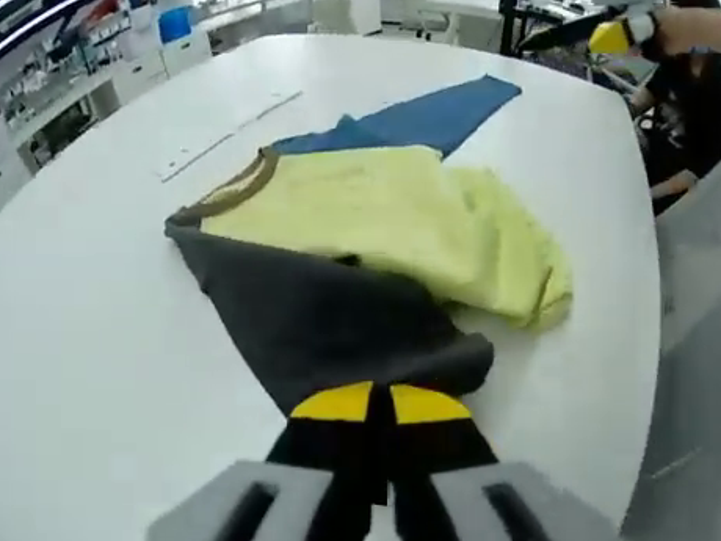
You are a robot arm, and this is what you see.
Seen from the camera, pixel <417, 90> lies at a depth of 19 inches.
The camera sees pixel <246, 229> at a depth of 12 inches.
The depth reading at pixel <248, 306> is 9 inches.
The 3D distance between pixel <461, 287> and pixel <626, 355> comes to 6 inches.
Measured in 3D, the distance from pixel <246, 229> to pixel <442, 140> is 10 inches.
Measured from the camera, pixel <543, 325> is 8 inches away.
